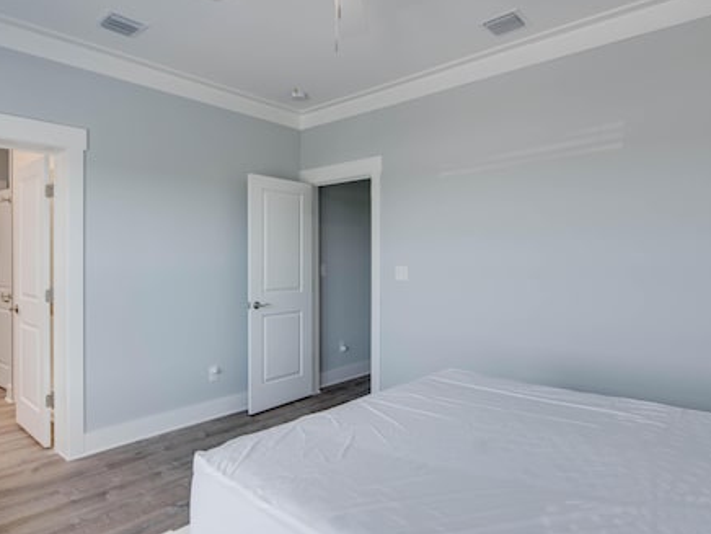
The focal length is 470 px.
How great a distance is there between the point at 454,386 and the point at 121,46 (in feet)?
9.41

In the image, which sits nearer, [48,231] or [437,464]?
[437,464]

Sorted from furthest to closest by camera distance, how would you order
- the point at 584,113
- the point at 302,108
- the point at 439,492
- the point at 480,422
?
the point at 302,108
the point at 584,113
the point at 480,422
the point at 439,492

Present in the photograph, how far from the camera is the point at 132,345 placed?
3.21m

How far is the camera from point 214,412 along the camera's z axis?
3.70 meters

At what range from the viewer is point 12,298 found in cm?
404

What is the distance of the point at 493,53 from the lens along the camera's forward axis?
310cm

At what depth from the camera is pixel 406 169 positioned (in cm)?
361

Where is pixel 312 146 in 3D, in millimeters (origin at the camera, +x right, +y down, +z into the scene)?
(-408, -1117, 4285)

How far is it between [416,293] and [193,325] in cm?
174

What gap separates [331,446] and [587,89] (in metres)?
2.52

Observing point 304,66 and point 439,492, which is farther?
point 304,66

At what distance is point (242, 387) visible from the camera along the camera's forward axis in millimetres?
3923

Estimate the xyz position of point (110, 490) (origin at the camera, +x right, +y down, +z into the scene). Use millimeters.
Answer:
(-1370, 1243, 2538)

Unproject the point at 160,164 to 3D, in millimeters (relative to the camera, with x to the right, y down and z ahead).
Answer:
(-1432, -753, 3335)

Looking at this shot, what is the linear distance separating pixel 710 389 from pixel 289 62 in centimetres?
313

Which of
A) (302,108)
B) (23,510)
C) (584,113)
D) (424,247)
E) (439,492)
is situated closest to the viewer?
(439,492)

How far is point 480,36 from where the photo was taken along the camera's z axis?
2882 millimetres

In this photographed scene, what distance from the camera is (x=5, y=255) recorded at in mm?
4268

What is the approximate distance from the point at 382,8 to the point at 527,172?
1339mm

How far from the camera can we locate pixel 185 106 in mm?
3472

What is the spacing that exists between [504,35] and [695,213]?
146 cm

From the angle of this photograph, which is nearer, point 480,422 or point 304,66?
point 480,422
